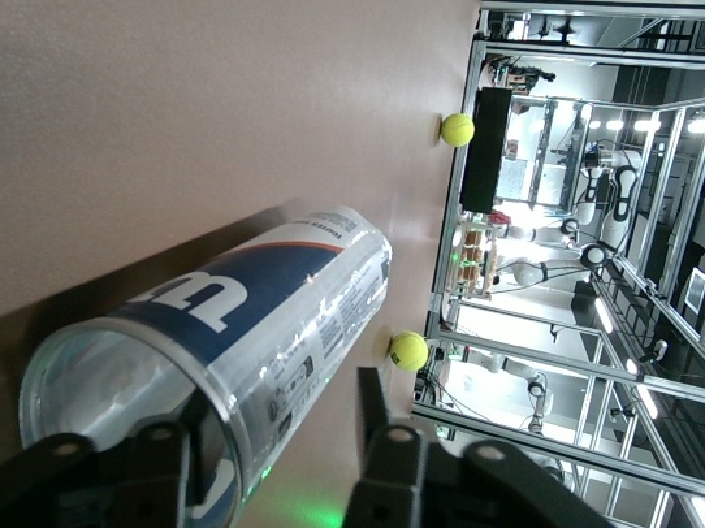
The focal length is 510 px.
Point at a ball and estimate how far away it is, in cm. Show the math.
Pixel: (409, 349)
Edges: (401, 367), (417, 334)
Size in the image = √((417 − 401)² + (367 − 334)²) = 37 px
Actual size ≈ 6.3 cm
Depth = focal length × actual size ÷ size in the image = 510 × 6.3 ÷ 37 = 86.8 cm
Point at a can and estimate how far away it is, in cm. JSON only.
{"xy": [252, 329], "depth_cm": 15.8}
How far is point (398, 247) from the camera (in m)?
0.784
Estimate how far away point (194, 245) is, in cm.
22.6
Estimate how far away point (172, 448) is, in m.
0.113
